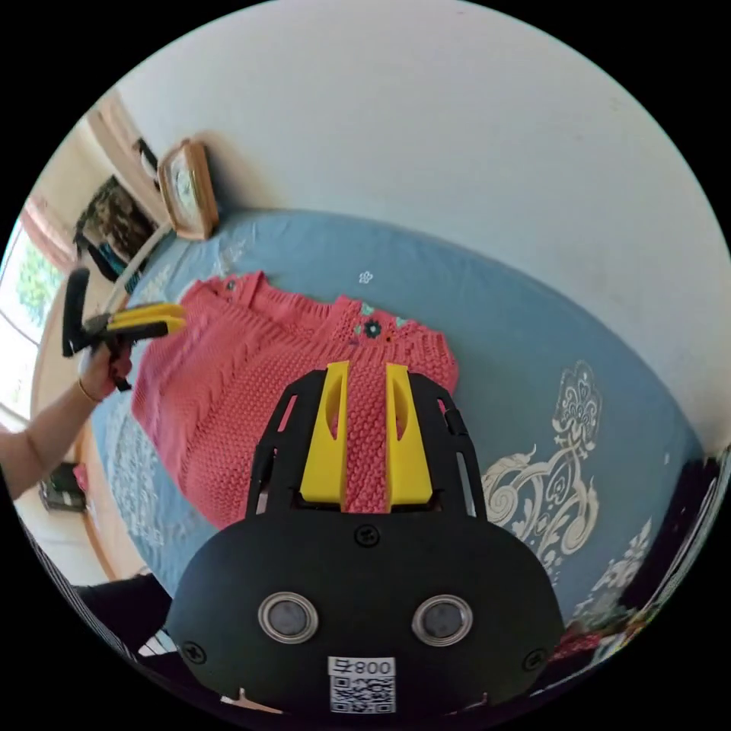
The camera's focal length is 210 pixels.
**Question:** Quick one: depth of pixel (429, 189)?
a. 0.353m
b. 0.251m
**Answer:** b

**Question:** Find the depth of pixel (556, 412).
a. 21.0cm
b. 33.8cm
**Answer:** a

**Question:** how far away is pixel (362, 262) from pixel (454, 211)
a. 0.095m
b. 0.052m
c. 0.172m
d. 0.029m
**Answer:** c

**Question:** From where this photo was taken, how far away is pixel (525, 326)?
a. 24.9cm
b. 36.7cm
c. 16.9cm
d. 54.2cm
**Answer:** a

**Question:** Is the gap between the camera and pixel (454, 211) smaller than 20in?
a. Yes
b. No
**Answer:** a

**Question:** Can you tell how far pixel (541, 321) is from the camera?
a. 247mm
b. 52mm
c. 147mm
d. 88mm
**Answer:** a

